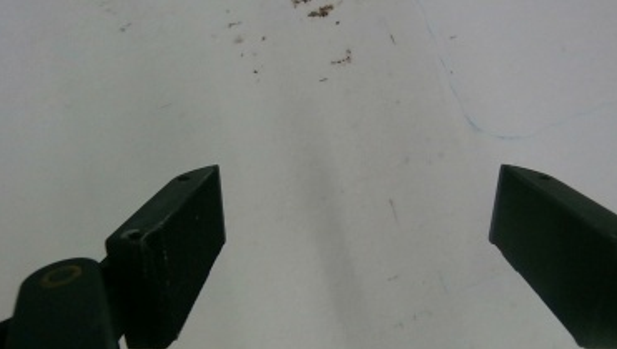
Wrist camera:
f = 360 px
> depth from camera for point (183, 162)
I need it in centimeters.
about 21.5 cm
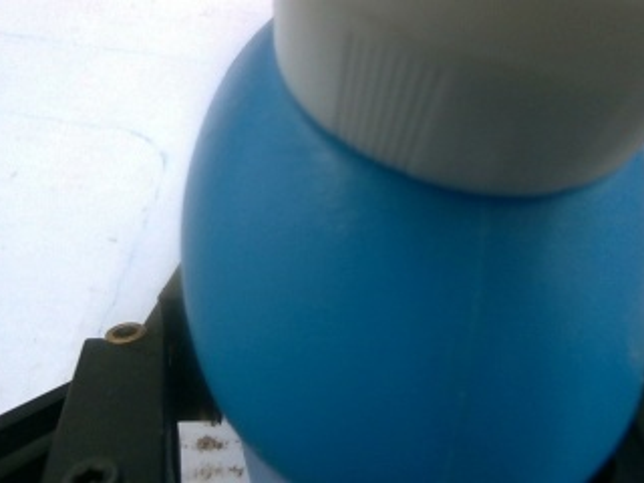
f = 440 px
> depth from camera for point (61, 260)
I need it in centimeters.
about 21.3 cm
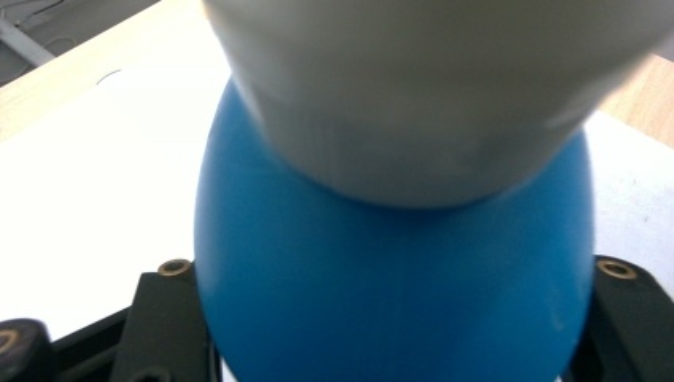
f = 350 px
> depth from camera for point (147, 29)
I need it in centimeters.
about 34.4 cm
